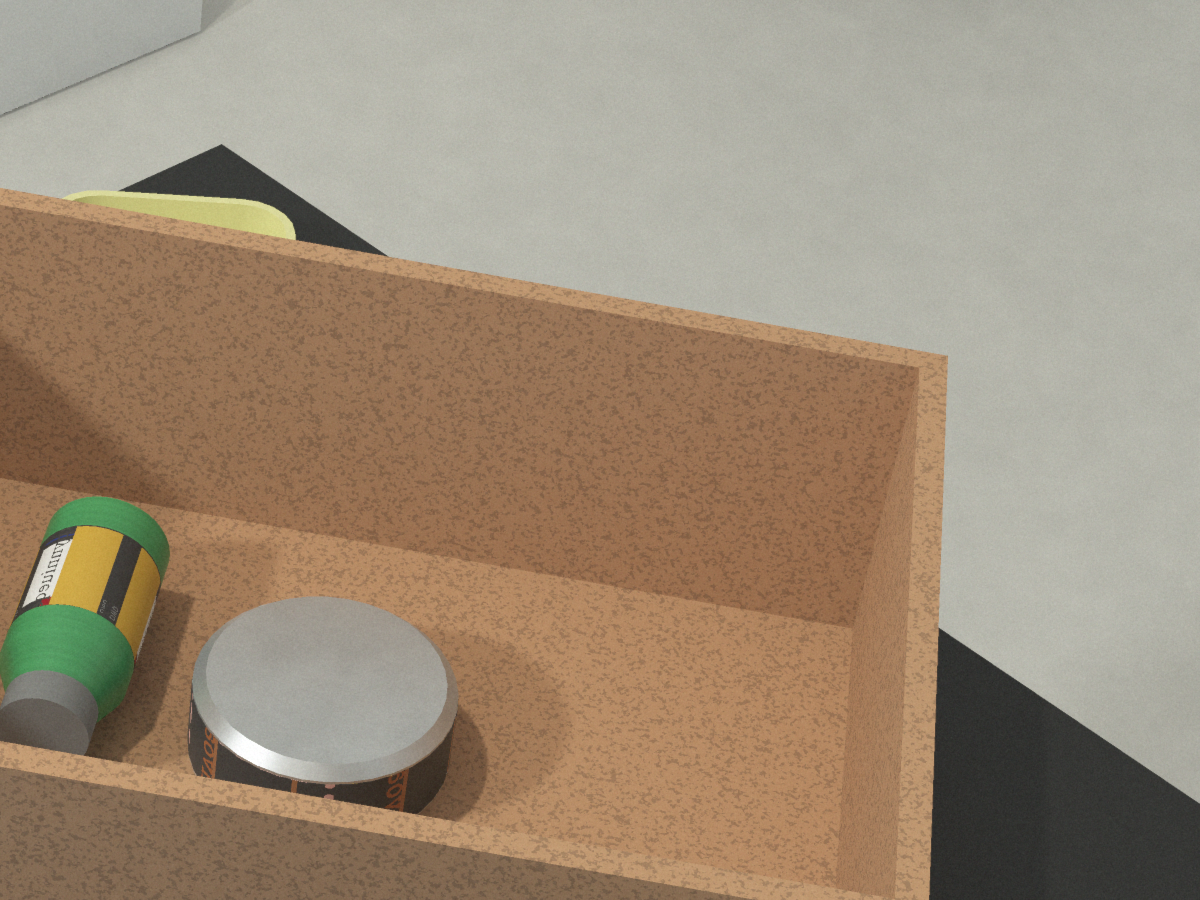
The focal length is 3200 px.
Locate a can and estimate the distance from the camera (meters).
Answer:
[324, 704], 1.010 meters

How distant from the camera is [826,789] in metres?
1.062

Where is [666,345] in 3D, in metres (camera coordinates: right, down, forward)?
(0.022, -0.035, 1.059)

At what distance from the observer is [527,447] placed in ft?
3.582

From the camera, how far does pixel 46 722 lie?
999 millimetres

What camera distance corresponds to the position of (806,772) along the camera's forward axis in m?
1.067

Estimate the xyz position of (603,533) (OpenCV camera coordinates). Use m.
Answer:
(0.001, 0.029, 1.112)

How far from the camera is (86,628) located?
101.3 cm

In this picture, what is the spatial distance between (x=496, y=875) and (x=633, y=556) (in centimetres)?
26.9

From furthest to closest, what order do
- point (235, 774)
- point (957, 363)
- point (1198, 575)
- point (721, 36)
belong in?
point (721, 36), point (957, 363), point (1198, 575), point (235, 774)

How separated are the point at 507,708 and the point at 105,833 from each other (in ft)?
0.748

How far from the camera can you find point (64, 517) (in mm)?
1058

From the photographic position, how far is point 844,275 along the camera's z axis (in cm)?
246.7

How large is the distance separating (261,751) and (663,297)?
1.444 metres

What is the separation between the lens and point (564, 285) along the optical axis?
7.893ft

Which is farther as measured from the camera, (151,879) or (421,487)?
(421,487)

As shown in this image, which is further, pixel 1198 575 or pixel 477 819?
pixel 1198 575

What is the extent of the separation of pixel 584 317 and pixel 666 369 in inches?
1.32
